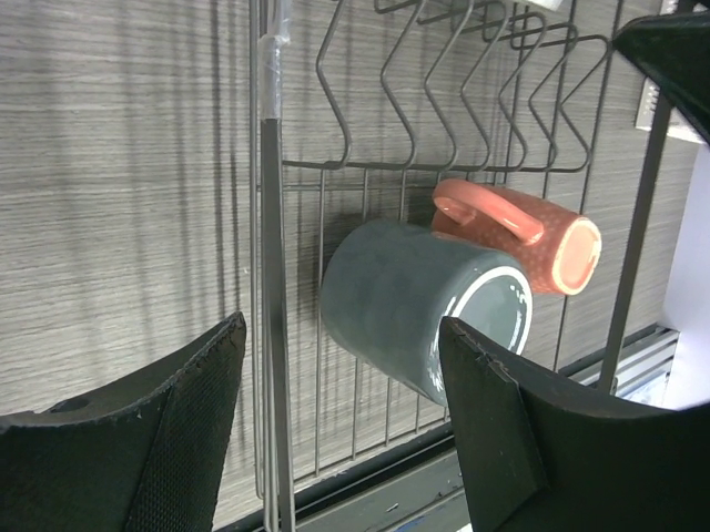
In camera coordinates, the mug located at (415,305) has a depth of 20 cm.
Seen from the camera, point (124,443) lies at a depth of 7 cm.
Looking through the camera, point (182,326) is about 24 cm away.
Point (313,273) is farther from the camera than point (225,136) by 5 cm.
